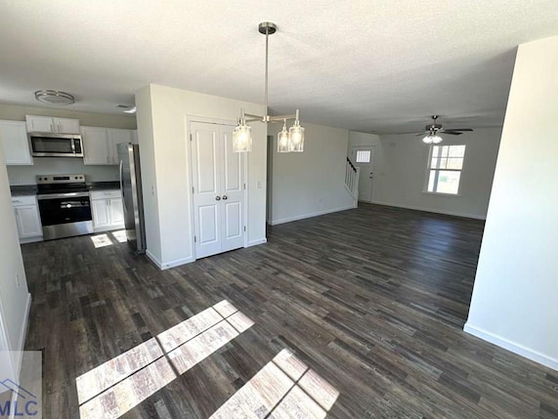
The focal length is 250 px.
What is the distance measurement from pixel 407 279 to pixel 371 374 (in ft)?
6.18

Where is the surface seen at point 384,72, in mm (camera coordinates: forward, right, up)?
(2635, 1091, 1431)

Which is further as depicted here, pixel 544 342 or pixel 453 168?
pixel 453 168

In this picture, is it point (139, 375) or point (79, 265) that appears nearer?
point (139, 375)

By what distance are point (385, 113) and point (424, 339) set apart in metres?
4.07

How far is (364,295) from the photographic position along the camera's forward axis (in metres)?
3.09

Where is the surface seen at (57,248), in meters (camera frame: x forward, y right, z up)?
(4.07, -3.81, -0.67)

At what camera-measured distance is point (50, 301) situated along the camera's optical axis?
2633mm

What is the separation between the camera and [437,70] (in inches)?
101

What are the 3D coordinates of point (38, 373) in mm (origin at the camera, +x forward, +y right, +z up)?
(1780, -1796, -1222)

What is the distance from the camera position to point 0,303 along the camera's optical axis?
5.27 ft

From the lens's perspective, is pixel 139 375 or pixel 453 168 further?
pixel 453 168

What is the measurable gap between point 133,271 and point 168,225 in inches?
31.6

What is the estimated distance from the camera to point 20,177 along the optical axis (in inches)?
174

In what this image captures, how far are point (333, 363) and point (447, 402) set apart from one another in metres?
0.75

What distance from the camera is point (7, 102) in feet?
12.9

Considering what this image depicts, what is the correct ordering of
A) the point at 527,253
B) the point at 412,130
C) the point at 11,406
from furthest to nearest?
the point at 412,130, the point at 527,253, the point at 11,406

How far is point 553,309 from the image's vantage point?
2088mm

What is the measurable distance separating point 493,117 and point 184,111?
5.99m

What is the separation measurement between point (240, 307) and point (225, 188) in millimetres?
1945

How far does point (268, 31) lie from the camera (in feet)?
5.66

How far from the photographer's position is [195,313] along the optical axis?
259 cm

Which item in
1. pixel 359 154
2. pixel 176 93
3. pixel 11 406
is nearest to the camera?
pixel 11 406
